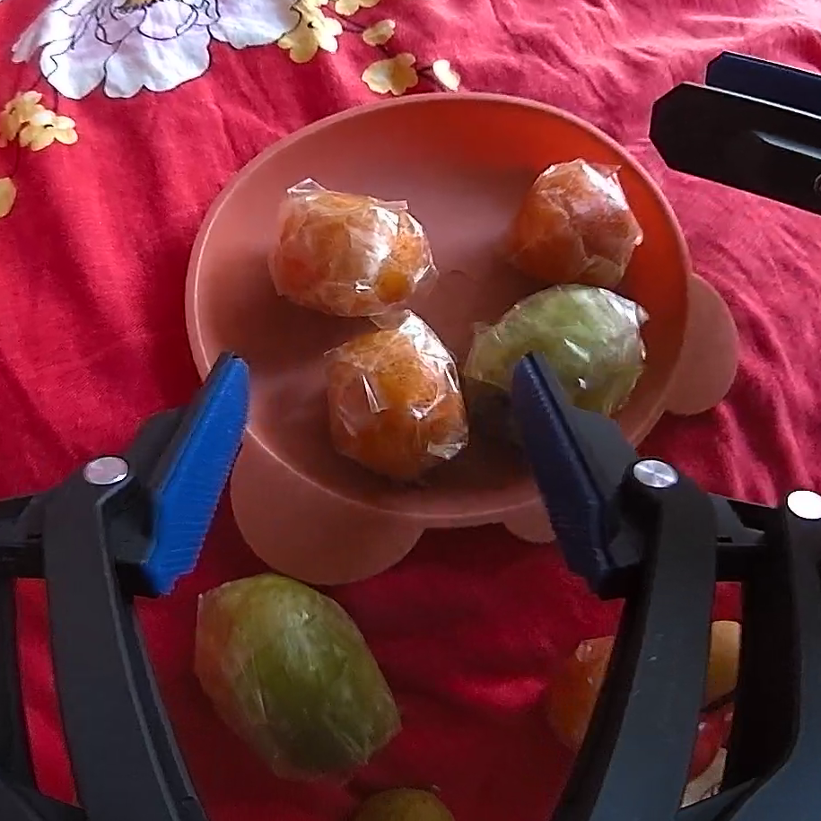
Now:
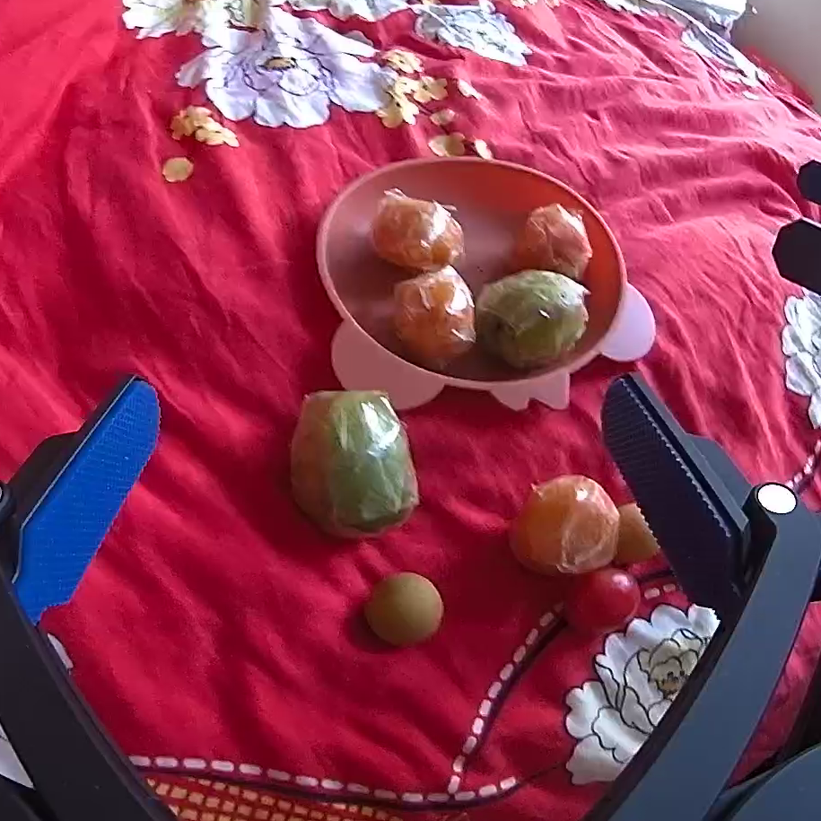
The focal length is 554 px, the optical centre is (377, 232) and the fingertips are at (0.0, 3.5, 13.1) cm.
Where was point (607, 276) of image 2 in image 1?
[665, 266]
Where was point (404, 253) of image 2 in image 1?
[328, 301]
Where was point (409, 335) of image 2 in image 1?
[354, 452]
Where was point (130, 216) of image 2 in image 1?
out of view
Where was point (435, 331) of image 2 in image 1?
[397, 446]
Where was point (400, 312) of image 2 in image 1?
[335, 412]
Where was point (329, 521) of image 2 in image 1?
[270, 774]
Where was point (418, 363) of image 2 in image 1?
[375, 495]
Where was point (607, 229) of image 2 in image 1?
[651, 181]
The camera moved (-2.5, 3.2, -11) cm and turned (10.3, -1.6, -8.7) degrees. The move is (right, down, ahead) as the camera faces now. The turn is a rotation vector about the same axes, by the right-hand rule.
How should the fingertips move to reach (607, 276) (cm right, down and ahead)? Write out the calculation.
Match in image 1: (665, 266)
Lens distortion: significant, but it mostly cancels in the depth
Corrected for the turn = (665, 266) rotated by (-10.3, 1.6, 8.7) degrees = (679, 416)
Disparity in y = 416 - 276 = 140 px
Pixels from centre = 416 - 232 = 184 px
Depth = (focal length * move down - pixels from centre * move ahead) / disparity = (554 * 3.2 - 184 * (-11)) / 140 = (1772.8 - (-2024)) / 140 = 3796.8 / 140 = 27.1 cm
Right of the camera ≈ 12.1 cm
Down from the camera ≈ 2.3 cm
From the fingertips = (right, down, depth) - fingertips = (12.1, 2.3, 27.1) - (0.0, 3.5, 13.1) = (12.1, -1.2, 14.0) cm
Would closing now pinch that exact spot? no
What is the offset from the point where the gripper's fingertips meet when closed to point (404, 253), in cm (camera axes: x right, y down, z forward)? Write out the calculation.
Match in image 1: (328, 301)
Lens distortion: small
Corrected for the turn = (328, 301) rotated by (-10.3, 1.6, 8.7) degrees = (324, 397)
Disparity in y = 397 - 253 = 144 px
Pixels from centre = 397 - 232 = 165 px
Depth = (focal length * move down - pixels from centre * move ahead) / disparity = (554 * 3.2 - 165 * (-11)) / 144 = (1772.8 - (-1815)) / 144 = 3587.8 / 144 = 24.9 cm
Right of the camera = (x - centre x) * depth / focal length = (404 - 377) * 24.9 / 554 = 1.2 cm
Down from the camera = (y - centre y) * depth / focal length = (253 - 232) * 24.9 / 554 = 0.9 cm
From the fingertips = (right, down, depth) - fingertips = (1.2, 0.9, 24.9) - (0.0, 3.5, 13.1) = (1.2, -2.6, 11.8) cm
Would closing now pinch that exact spot? no
